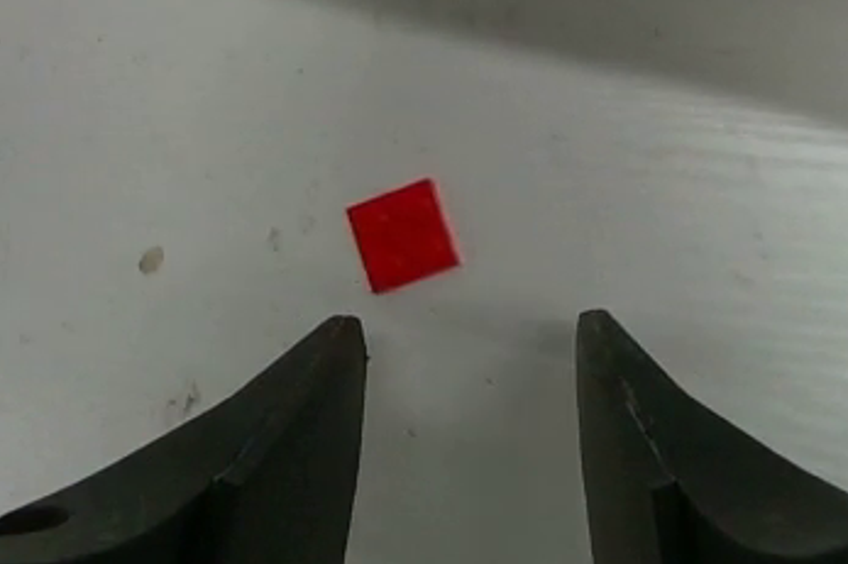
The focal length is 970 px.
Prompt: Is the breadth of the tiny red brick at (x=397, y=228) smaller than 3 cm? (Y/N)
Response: Y

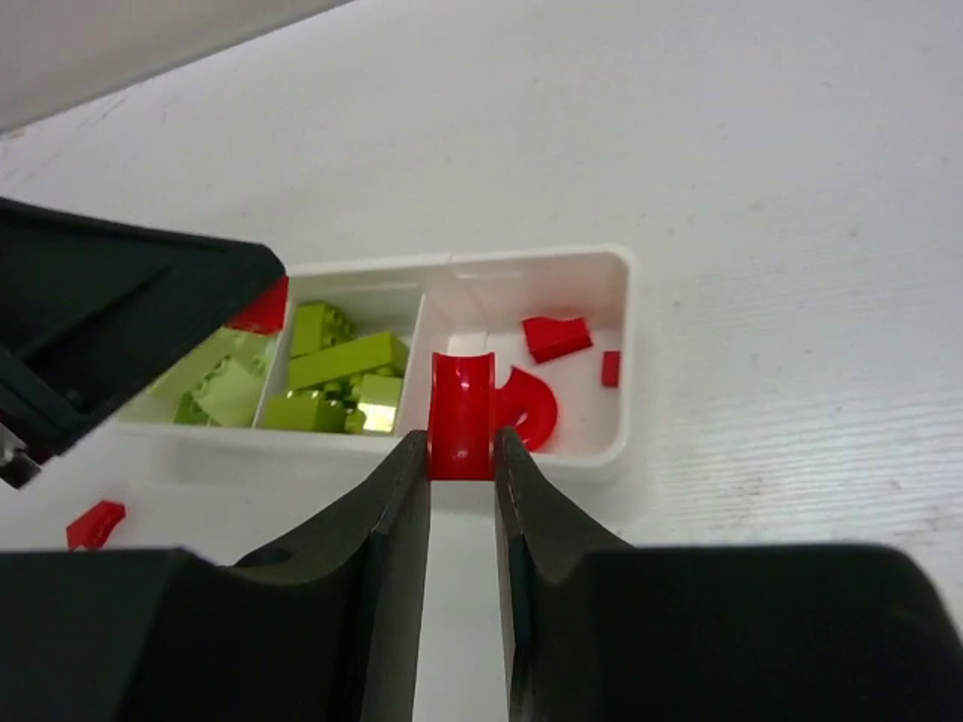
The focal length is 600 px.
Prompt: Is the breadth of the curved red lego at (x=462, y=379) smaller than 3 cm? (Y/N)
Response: Y

